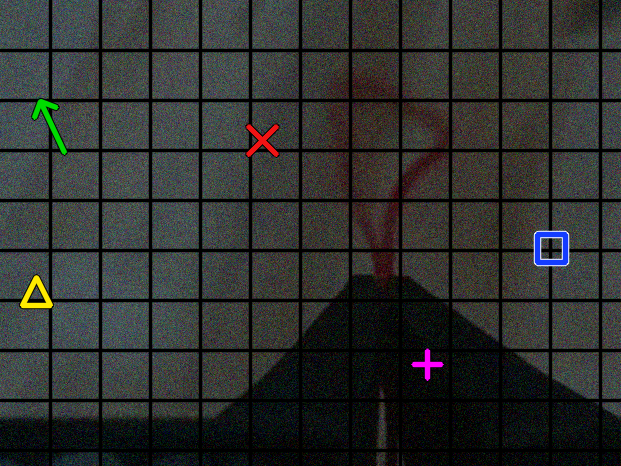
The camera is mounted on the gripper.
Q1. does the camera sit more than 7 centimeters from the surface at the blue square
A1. yes

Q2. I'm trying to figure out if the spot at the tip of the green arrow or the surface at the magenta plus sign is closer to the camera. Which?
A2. the surface at the magenta plus sign

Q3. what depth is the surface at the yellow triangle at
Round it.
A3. around 15 centimeters

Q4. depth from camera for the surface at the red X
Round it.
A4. around 16 centimeters

